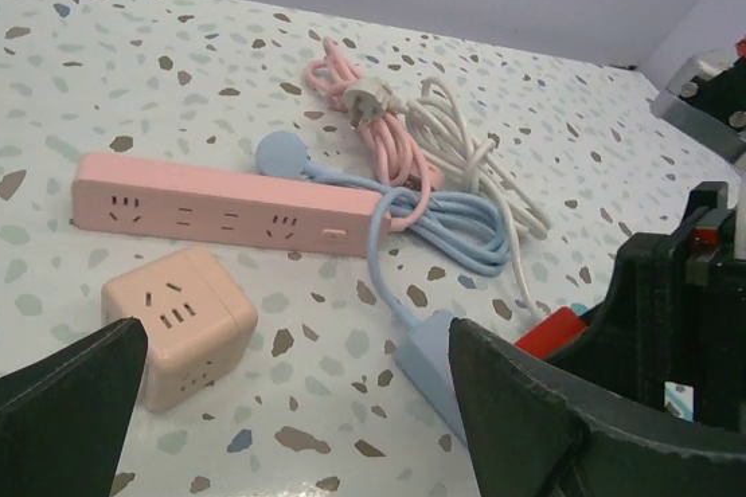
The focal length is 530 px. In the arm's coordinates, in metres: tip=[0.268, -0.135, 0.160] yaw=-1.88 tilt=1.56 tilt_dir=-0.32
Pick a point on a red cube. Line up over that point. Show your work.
Red cube: at (551, 328)
Spot straight below the gripper: (216, 488)
Gap right in the image ≈ 0.153 m
Gap up in the image ≈ 0.066 m
Image right, in the arm's axes = (cos(yaw), sin(yaw)) = (cos(-1.88), sin(-1.88)) = (-0.304, -0.953)
Image up, in the arm's axes = (-sin(yaw), cos(yaw)) = (0.953, -0.304)
Move = gap right * image right + gap up * image up = 0.153 * (-0.304, -0.953) + 0.066 * (0.953, -0.304) = (0.016, -0.166) m
Goal = tip + move = (0.268, -0.135) + (0.016, -0.166) = (0.284, -0.301) m
Distance to move = sqrt(0.016^2 + (-0.166)^2) = 0.167 m
Lined up already (within 0.02 m)? 0.167 >= 0.02, so no
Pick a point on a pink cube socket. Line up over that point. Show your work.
Pink cube socket: at (179, 323)
Spot straight below the gripper: (216, 488)
Gap right in the image ≈ -0.032 m
Gap up in the image ≈ 0.054 m
Image right, in the arm's axes = (cos(yaw), sin(yaw)) = (cos(-1.88), sin(-1.88)) = (-0.304, -0.953)
Image up, in the arm's axes = (-sin(yaw), cos(yaw)) = (0.953, -0.304)
Move = gap right * image right + gap up * image up = -0.032 * (-0.304, -0.953) + 0.054 * (0.953, -0.304) = (0.061, 0.014) m
Goal = tip + move = (0.268, -0.135) + (0.061, 0.014) = (0.329, -0.121) m
Distance to move = sqrt(0.061^2 + 0.014^2) = 0.063 m
Lined up already (within 0.02 m)? 0.063 >= 0.02, so no
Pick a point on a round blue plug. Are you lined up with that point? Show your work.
Round blue plug: at (282, 153)
Spot straight below the gripper: (216, 488)
Gap right in the image ≈ 0.015 m
Gap up in the image ≈ 0.218 m
Image right, in the arm's axes = (cos(yaw), sin(yaw)) = (cos(-1.88), sin(-1.88)) = (-0.304, -0.953)
Image up, in the arm's axes = (-sin(yaw), cos(yaw)) = (0.953, -0.304)
Move = gap right * image right + gap up * image up = 0.015 * (-0.304, -0.953) + 0.218 * (0.953, -0.304) = (0.203, -0.081) m
Goal = tip + move = (0.268, -0.135) + (0.203, -0.081) = (0.471, -0.216) m
Distance to move = sqrt(0.203^2 + (-0.081)^2) = 0.219 m
Lined up (within 0.02 m)? 0.219 >= 0.02, so no
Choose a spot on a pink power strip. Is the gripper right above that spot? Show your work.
Pink power strip: at (229, 203)
Spot straight below the gripper: (216, 488)
Gap right in the image ≈ -0.017 m (measured parallel to the ground, though from here the point appears right of the landing spot)
Gap up in the image ≈ 0.150 m
Image right, in the arm's axes = (cos(yaw), sin(yaw)) = (cos(-1.88), sin(-1.88)) = (-0.304, -0.953)
Image up, in the arm's axes = (-sin(yaw), cos(yaw)) = (0.953, -0.304)
Move = gap right * image right + gap up * image up = -0.017 * (-0.304, -0.953) + 0.150 * (0.953, -0.304) = (0.148, -0.029) m
Goal = tip + move = (0.268, -0.135) + (0.148, -0.029) = (0.416, -0.164) m
Distance to move = sqrt(0.148^2 + (-0.029)^2) = 0.151 m
Lined up (within 0.02 m)? 0.151 >= 0.02, so no
